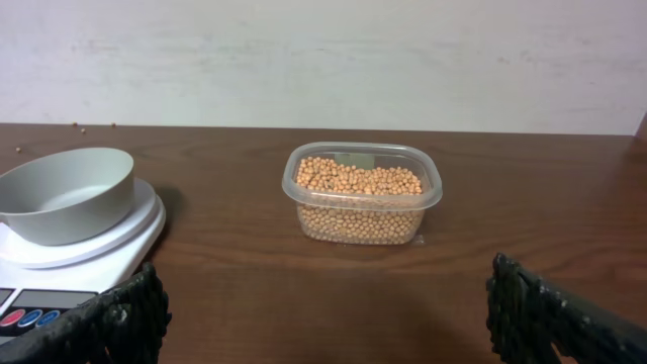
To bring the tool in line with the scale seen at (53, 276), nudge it left.
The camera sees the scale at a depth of 11.2 in.
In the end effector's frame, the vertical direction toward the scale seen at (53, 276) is down.
